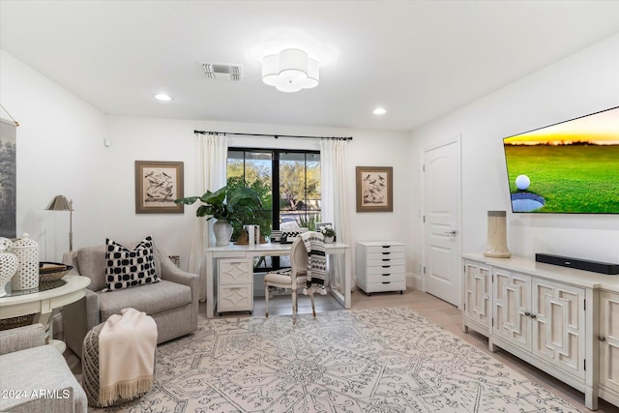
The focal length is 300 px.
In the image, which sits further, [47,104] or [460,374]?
[47,104]

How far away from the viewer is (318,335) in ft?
10.1

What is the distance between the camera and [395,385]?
219 centimetres

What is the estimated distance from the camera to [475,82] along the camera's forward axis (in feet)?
10.00

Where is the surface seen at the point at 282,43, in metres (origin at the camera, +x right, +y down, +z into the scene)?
(-0.20, -1.24, 2.30)

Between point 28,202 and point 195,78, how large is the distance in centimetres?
186

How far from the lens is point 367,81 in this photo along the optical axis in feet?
9.87

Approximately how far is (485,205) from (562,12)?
196 centimetres

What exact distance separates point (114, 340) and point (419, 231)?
413 cm

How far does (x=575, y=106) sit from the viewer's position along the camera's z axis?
2.47m

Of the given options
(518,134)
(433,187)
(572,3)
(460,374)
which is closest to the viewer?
(572,3)

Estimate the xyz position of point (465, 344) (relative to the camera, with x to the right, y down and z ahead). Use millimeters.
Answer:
(1456, 1290, 2826)

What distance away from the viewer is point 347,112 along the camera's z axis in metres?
4.01

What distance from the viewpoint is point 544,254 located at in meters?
2.51

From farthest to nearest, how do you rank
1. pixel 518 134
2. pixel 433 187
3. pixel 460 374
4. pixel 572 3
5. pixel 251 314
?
pixel 433 187 > pixel 251 314 > pixel 518 134 > pixel 460 374 > pixel 572 3

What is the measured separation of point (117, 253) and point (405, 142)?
170 inches

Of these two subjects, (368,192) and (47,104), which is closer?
(47,104)

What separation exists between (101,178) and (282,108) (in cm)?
254

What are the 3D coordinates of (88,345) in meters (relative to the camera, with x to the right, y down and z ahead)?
(-1.45, 0.91, 1.99)

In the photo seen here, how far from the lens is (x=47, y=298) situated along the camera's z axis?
1946 mm

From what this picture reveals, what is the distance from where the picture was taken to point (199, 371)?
2.39 metres

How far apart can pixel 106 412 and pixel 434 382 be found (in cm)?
222
